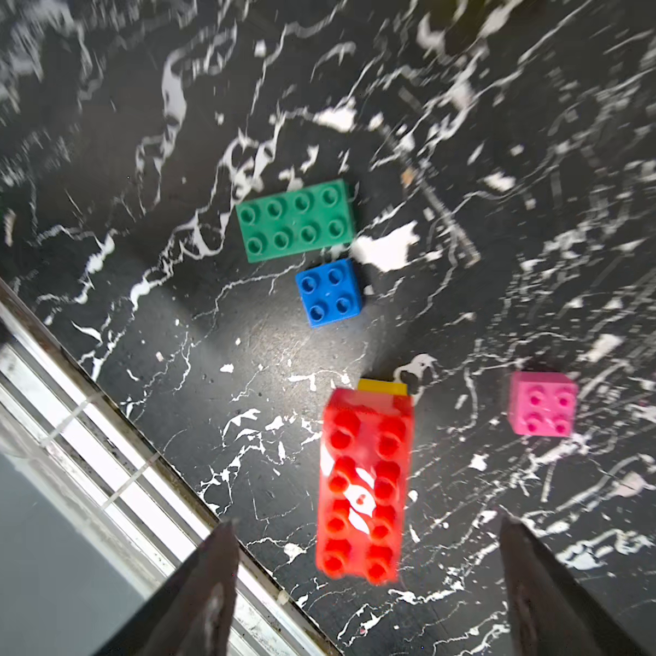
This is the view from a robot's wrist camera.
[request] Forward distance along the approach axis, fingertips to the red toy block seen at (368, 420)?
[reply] 0.04 meters
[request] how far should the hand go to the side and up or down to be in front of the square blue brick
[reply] 0.03 meters to the left / 0.01 meters up
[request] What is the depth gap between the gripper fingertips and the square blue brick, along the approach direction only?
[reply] 0.14 meters
